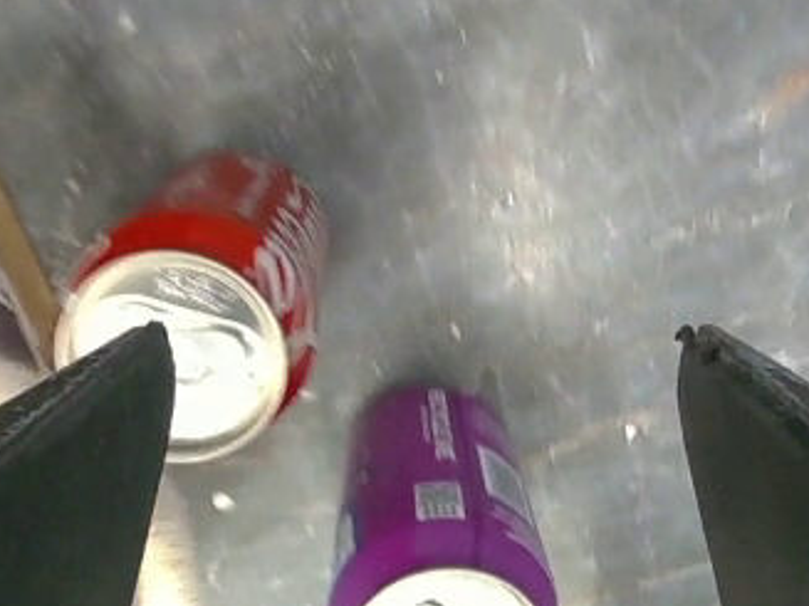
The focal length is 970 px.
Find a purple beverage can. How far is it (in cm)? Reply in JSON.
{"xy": [444, 592], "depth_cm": 25.4}
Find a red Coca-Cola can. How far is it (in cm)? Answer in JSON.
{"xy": [218, 260], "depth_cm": 22.7}
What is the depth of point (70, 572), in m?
0.106
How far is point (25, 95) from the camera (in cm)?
32.5
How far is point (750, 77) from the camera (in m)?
0.337
